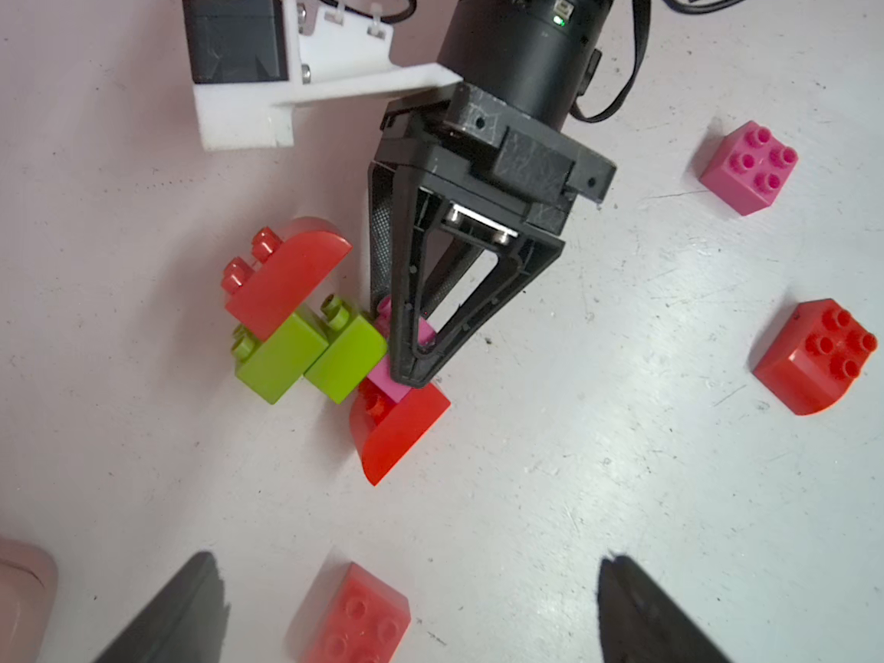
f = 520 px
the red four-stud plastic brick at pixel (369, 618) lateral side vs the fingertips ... left
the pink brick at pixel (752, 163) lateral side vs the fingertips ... right
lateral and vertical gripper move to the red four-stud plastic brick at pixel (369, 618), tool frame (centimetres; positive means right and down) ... -1.5, 13.0
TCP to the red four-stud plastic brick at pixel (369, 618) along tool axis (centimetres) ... 7.8
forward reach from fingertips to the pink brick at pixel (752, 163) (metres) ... 0.199
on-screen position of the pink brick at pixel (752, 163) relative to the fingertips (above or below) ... above
